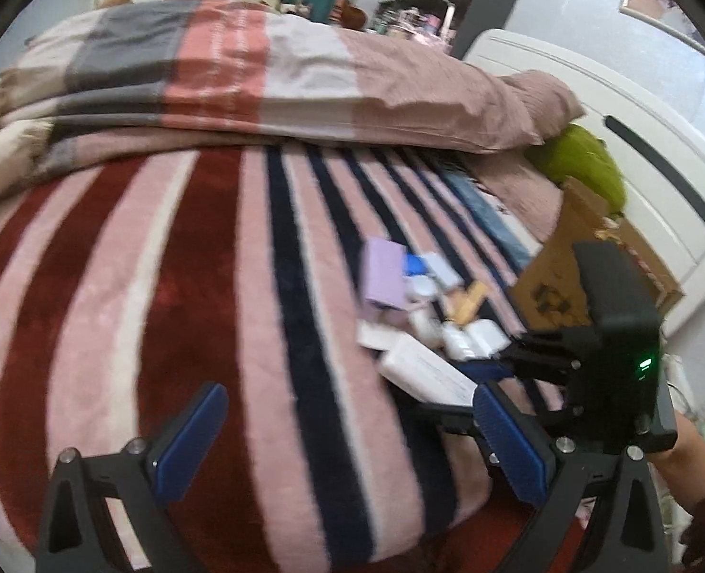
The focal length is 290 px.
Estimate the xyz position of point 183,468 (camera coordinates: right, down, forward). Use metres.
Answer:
(-0.052, 0.055, 0.065)

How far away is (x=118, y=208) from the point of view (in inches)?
9.46

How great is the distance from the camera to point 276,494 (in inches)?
5.27

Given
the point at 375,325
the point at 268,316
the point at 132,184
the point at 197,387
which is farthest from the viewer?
the point at 132,184

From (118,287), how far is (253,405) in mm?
152

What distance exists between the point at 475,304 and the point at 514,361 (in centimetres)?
10.8

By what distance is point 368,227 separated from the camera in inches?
13.60

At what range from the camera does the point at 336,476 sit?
0.153 meters

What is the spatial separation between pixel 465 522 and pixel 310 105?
550mm

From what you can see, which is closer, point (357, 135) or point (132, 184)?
point (132, 184)

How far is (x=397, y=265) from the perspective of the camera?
270 millimetres

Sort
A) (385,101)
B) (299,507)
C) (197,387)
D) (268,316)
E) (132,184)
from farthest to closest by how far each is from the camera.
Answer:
(385,101)
(132,184)
(268,316)
(197,387)
(299,507)

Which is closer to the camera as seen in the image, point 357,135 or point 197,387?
point 197,387

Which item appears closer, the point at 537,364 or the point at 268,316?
the point at 537,364

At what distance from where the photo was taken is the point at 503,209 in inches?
21.95

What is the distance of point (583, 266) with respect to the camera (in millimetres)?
118

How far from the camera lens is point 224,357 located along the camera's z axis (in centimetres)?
18.3

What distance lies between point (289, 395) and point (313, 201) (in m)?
0.248

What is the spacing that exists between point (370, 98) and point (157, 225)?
0.392 m

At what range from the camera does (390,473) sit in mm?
163

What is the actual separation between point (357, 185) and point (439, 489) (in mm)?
396

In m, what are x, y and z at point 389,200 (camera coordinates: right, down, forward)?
(0.054, -0.127, 0.416)

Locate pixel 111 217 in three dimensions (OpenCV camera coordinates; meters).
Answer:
(-0.259, -0.078, 0.228)
